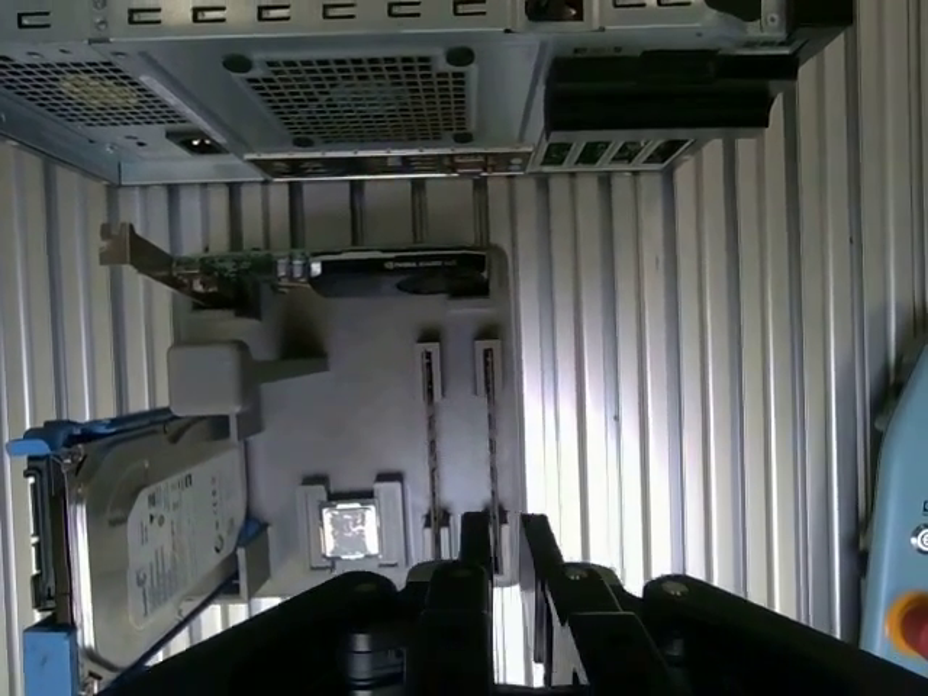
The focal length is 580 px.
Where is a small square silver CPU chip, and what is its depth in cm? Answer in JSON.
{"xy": [350, 522], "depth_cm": 35.0}
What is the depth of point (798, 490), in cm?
36.8
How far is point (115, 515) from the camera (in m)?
0.235
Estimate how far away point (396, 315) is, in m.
0.358
